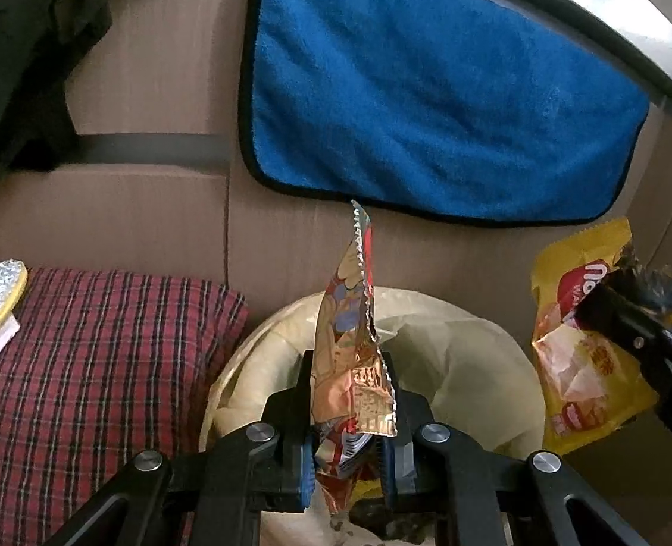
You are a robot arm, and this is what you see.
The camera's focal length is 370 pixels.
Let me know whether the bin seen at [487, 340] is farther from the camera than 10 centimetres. Yes
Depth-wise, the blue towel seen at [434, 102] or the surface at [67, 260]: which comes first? The blue towel seen at [434, 102]
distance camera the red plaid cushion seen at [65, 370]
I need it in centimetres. About 19.4 centimetres
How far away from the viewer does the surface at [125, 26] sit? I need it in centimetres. About 16.6 centimetres
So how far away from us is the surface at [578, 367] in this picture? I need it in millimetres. About 133 millimetres
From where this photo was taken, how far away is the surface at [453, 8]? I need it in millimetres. About 180 millimetres
